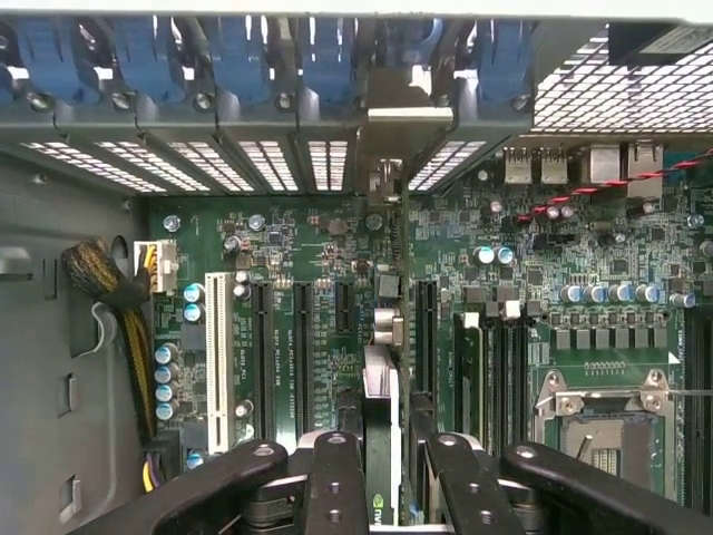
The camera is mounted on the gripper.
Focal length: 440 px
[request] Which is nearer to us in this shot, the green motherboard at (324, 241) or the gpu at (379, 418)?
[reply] the gpu
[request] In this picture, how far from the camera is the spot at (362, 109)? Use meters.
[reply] 0.113 m
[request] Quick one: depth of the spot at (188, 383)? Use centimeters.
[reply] 21.7 cm
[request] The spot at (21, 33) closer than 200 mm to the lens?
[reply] yes
